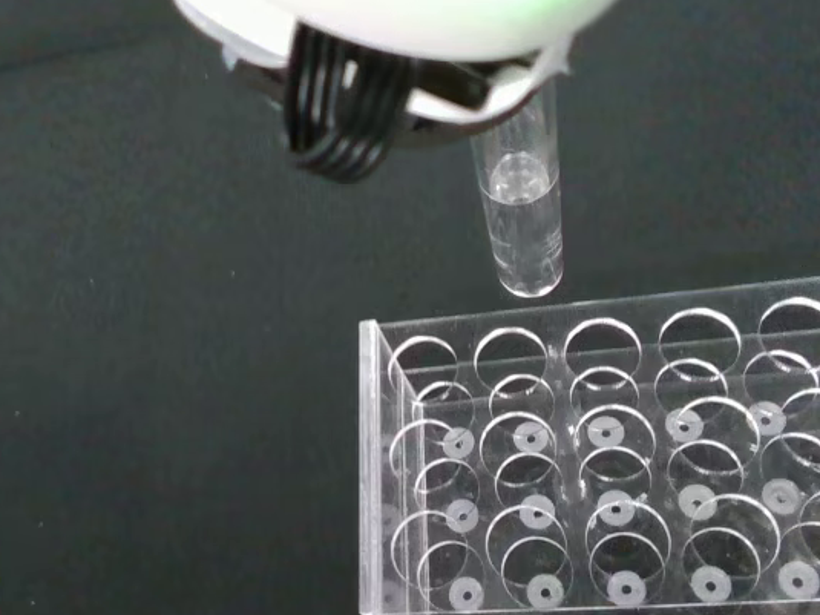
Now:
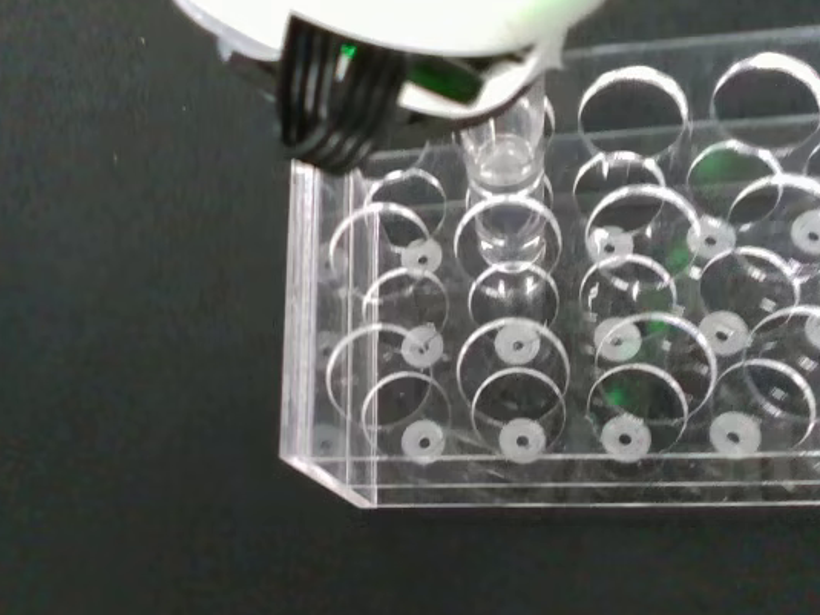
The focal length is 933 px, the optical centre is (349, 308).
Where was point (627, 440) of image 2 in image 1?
[628, 590]
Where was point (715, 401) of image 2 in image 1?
[690, 558]
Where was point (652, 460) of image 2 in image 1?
[647, 608]
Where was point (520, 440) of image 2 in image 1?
[543, 592]
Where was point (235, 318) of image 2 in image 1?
[312, 497]
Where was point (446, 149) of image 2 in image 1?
[472, 361]
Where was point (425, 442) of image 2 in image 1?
[468, 595]
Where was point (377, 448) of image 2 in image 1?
[431, 603]
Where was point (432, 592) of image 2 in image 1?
out of view
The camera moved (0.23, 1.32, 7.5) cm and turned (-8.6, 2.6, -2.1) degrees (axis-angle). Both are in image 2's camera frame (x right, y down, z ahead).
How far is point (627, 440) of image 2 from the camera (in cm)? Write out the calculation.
Same point in image 1: (628, 590)
Lens distortion: small
Without the rotation = (628, 590) rotated by (8.6, -2.6, 2.1) degrees = (566, 449)
Parallax in x = 566 − 627 = -61 px
Pixels from centre = 566 − 349 = 217 px
Depth = (focal length × move right − pixels from centre × move ahead) / parallax = (933 × 0.23 − 217 × 7.5) / (-61) = (214.59 − 1627.5) / (-61) = -1412.91 / (-61) = 23.2 cm
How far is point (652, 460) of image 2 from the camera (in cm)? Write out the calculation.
Same point in image 1: (647, 608)
Lens distortion: small
Without the rotation = (647, 608) rotated by (8.6, -2.6, 2.1) degrees = (583, 466)
Parallax in x = 583 − 652 = -69 px
Pixels from centre = 583 − 349 = 234 px
Depth = (focal length × move right − pixels from centre × move ahead) / parallax = (933 × 0.23 − 234 × 7.5) / (-69) = (214.59 − 1755) / (-69) = -1540.41 / (-69) = 22.3 cm
